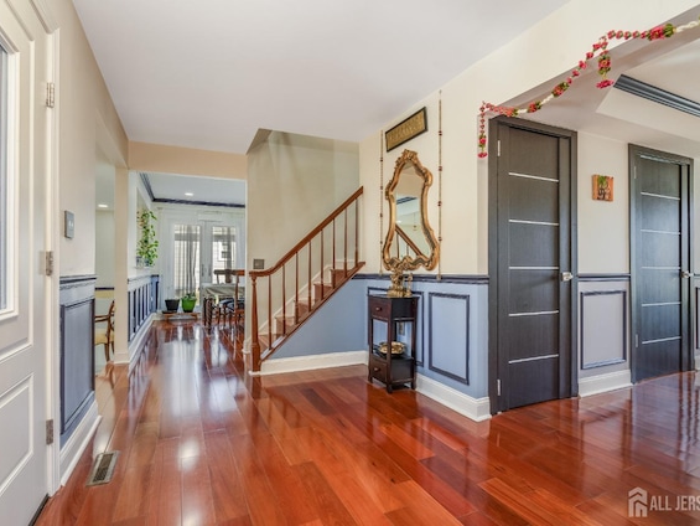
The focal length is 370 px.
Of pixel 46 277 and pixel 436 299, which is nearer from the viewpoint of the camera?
pixel 46 277

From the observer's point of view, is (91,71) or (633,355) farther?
(633,355)

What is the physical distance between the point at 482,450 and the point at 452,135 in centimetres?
226

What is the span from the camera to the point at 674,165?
149 inches

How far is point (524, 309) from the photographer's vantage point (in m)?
2.91

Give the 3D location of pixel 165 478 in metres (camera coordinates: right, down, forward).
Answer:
(-0.95, 1.11, 1.96)

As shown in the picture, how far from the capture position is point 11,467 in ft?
4.85

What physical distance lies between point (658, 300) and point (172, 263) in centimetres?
877

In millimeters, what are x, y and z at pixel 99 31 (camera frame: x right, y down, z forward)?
(-1567, -1452, 2410)

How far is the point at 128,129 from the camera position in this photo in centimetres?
413

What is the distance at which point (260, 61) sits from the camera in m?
2.71

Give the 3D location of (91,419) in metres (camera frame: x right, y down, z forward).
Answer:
(-1.70, 1.03, 2.53)

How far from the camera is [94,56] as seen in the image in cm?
268

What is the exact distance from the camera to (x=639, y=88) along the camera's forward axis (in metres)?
2.74

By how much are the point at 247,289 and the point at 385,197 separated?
2183 millimetres

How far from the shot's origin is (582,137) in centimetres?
322

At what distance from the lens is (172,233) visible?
8.74 metres

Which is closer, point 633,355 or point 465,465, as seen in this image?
point 465,465

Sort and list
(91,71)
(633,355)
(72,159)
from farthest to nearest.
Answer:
(633,355), (91,71), (72,159)

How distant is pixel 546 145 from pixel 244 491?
3.18 metres

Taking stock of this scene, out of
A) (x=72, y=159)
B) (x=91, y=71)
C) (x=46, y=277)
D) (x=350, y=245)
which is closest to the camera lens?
(x=46, y=277)

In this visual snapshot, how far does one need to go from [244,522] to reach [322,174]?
157 inches

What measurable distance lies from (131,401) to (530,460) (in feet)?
9.73
